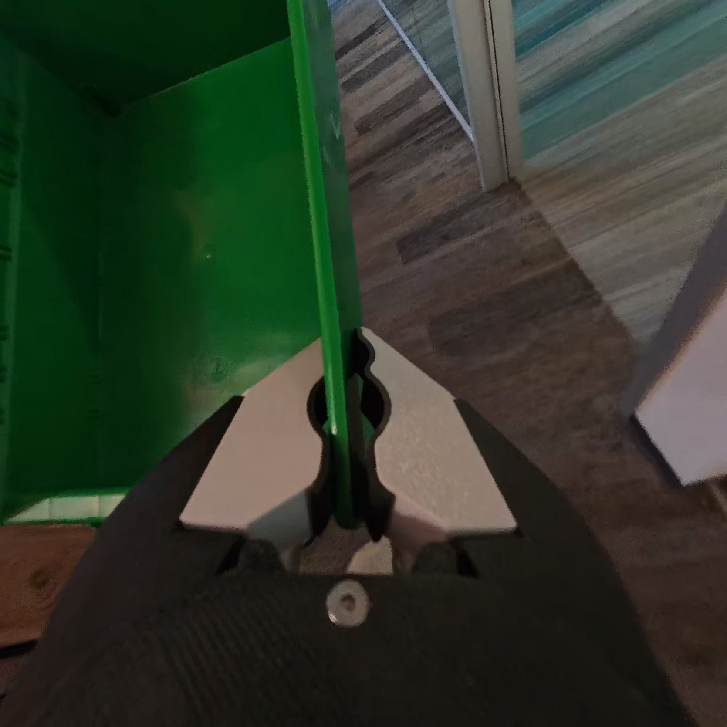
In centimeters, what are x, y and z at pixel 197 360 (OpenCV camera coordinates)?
(-10.3, -0.2, 21.2)

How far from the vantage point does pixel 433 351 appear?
122.1cm

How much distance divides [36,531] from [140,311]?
0.691m

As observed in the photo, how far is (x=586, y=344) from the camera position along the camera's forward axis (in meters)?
1.026

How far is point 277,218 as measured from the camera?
20.9 centimetres

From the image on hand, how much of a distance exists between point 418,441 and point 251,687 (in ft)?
0.171

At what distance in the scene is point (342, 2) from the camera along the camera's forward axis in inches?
107.94

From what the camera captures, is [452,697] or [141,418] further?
[141,418]

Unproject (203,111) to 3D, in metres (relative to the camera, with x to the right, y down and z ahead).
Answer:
(-0.108, -0.170, 0.230)

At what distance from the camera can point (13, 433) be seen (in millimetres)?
182

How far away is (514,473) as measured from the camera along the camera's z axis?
0.248ft

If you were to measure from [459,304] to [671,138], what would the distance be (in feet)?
2.725

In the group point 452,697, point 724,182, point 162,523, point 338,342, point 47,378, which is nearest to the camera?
point 452,697

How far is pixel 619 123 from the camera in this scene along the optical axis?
4.145ft

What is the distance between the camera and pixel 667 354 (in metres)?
0.604

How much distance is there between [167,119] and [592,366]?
1.093m

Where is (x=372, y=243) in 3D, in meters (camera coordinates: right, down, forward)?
(0.035, -0.535, 1.554)

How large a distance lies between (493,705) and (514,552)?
0.93 inches

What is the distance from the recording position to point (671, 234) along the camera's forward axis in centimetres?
104.7

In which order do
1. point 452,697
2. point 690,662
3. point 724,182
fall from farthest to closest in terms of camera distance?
point 724,182 > point 690,662 > point 452,697

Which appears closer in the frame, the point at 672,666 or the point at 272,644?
the point at 272,644

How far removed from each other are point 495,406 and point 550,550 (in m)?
1.066

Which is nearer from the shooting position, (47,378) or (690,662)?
(47,378)
